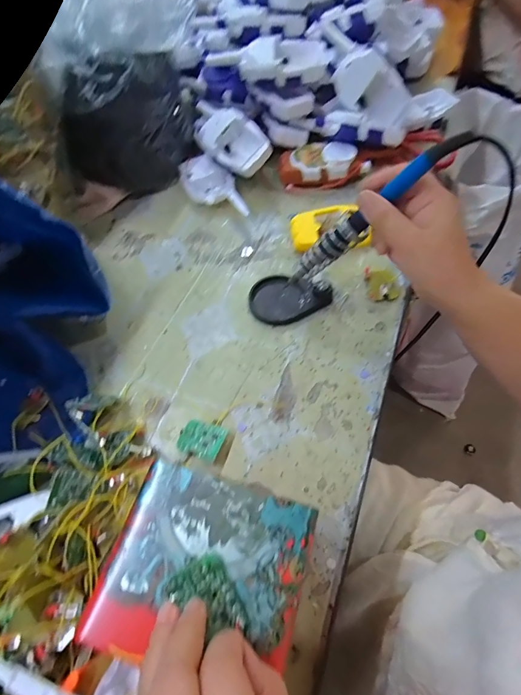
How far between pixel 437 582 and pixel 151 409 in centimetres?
31.3

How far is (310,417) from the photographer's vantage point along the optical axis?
0.34m

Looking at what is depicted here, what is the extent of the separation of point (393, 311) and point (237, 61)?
39.2 cm

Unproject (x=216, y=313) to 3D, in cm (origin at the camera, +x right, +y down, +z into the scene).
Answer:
(-5.0, -3.8, 42.1)

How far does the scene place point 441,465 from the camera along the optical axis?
0.97 metres

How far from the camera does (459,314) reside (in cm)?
30.6

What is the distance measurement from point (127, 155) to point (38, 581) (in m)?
0.48

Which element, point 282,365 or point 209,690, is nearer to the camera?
point 209,690

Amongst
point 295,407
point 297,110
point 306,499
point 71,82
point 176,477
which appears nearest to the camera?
point 176,477

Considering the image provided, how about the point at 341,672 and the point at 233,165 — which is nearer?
the point at 341,672

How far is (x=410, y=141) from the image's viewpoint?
54.6 centimetres

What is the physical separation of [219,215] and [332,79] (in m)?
0.23

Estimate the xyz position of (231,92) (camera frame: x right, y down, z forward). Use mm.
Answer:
(-43, -378, 560)

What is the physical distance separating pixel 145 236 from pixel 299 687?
504 millimetres

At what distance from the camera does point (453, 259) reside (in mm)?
285

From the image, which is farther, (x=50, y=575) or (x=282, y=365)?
(x=282, y=365)

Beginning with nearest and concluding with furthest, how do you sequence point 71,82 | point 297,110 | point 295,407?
point 295,407 → point 71,82 → point 297,110

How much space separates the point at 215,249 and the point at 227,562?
37.0 cm

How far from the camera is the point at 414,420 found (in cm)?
102.1

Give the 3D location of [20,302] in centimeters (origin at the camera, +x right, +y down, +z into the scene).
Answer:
(-24.2, -4.4, 37.2)

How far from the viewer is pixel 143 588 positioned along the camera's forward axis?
0.675 feet

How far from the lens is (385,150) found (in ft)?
1.65

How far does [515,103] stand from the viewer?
735 millimetres
